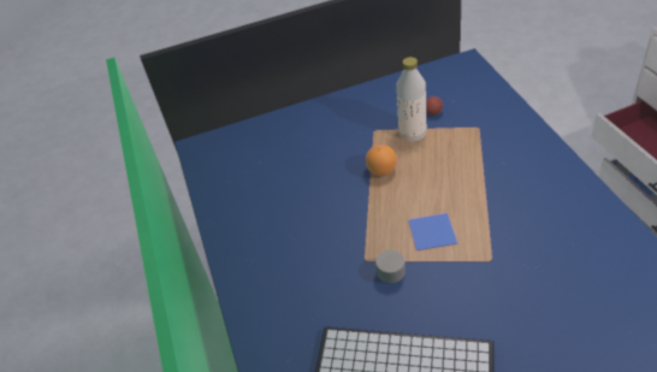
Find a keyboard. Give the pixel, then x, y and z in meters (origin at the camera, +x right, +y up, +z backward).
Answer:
(407, 370), at (0.134, -0.312, -1.096)

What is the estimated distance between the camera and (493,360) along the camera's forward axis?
3.592 feet

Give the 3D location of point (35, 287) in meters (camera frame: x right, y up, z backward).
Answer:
(-1.069, -0.369, -2.371)

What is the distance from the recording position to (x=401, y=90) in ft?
4.69

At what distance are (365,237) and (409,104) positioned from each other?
1.069 ft

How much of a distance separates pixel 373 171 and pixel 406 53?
0.53 m

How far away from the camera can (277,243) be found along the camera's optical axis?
1.35 meters

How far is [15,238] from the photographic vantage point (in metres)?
2.56

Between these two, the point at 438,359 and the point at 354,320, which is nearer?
the point at 438,359

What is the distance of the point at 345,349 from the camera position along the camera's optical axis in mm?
1142

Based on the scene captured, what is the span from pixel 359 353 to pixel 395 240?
0.28 m

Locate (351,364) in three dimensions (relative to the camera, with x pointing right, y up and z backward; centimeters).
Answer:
(4.1, -30.8, -111.7)

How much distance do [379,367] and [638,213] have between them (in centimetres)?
151.5

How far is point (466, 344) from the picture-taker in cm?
111.9

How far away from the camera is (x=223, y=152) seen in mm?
1578

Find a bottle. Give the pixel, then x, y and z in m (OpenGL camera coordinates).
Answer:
[412, 102], at (0.186, 0.184, -1.441)

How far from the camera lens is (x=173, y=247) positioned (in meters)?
1.33

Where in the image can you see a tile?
(432, 231)

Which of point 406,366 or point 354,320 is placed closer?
point 406,366

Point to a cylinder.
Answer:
(390, 266)
